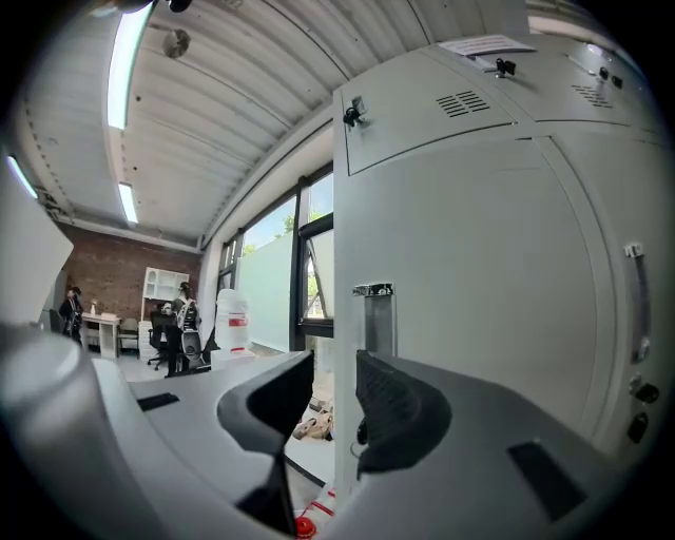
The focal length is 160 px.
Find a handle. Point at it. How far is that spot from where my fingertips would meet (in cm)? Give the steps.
Where the fingertips would meet: at (326, 347), depth ≈ 10.7 cm
Handle: at (374, 315), depth ≈ 15.7 cm
Ahead = object depth − fingertip depth = 15.7 − 10.7 = 5.0 cm
Right of the fingertips ≈ 4.6 cm
Down from the fingertips ≈ -0.9 cm
Straight-line distance = √(ahead² + right² + down²) = √(5.0² + 4.6² + (-0.9)²) = 6.9 cm
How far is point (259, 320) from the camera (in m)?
1.81
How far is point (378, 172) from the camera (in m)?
0.20
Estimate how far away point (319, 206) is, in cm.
147.6
